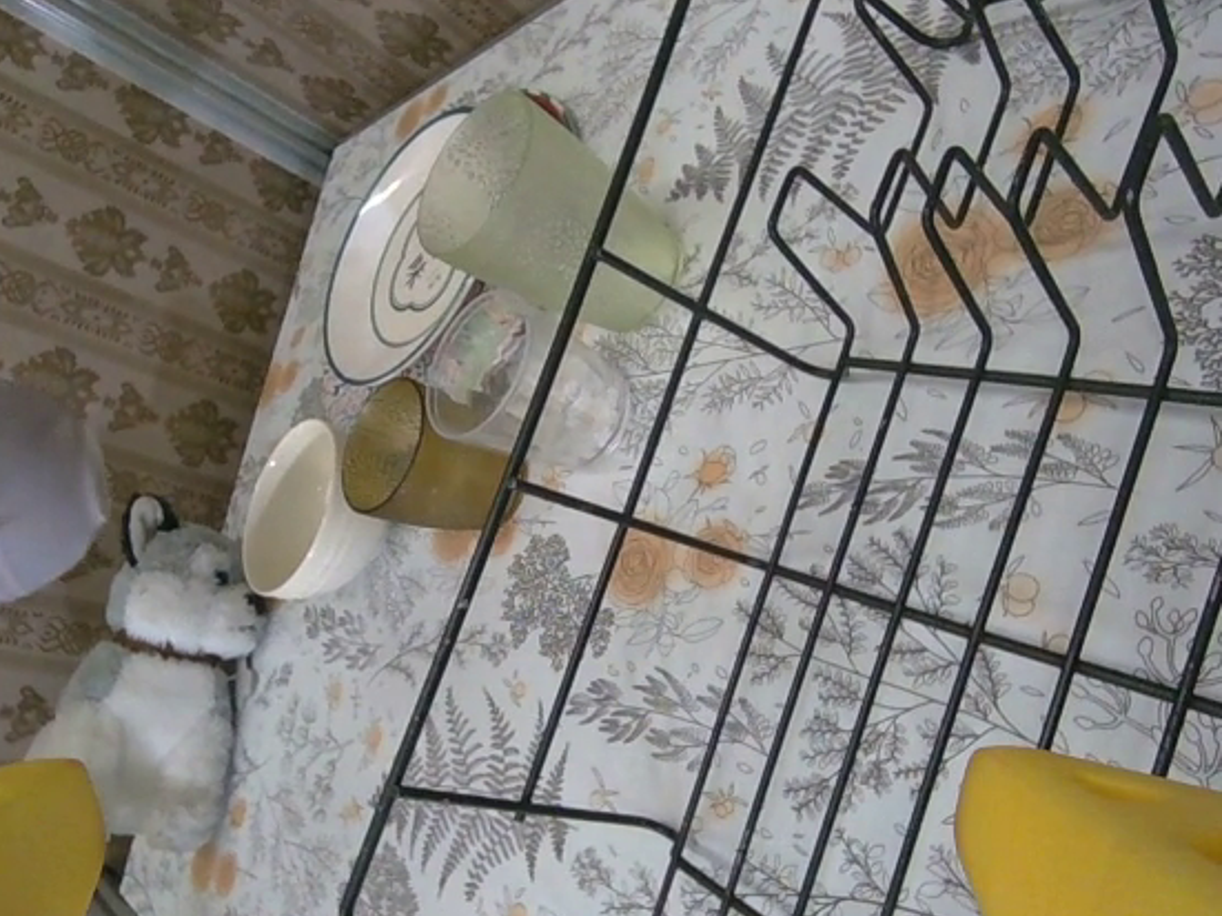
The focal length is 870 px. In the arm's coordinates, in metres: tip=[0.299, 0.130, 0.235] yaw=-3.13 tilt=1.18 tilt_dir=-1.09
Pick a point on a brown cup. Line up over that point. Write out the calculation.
Brown cup: pixel (406, 475)
Going straight down, the gripper lands at: (1156, 883)
Error right in the picture ≈ -0.225 m
Error up in the picture ≈ 0.188 m
Picture right, in the arm's axes = (cos(yaw), sin(yaw)) = (cos(-3.13), sin(-3.13)) = (-1.000, -0.012)
Picture up, in the arm's axes = (-sin(yaw), cos(yaw)) = (0.012, -1.000)
Move = error right × picture right + error up × picture up = -0.225 × (-1.000, -0.012) + 0.188 × (0.012, -1.000) = (0.227, -0.185) m
New position = tip + move = (0.299, 0.130) + (0.227, -0.185) = (0.526, -0.055) m
Distance to move = √(0.227² + (-0.185)²) = 0.293 m
Lined up before the move (within 0.02 m)? 0.293 ≥ 0.02, so no
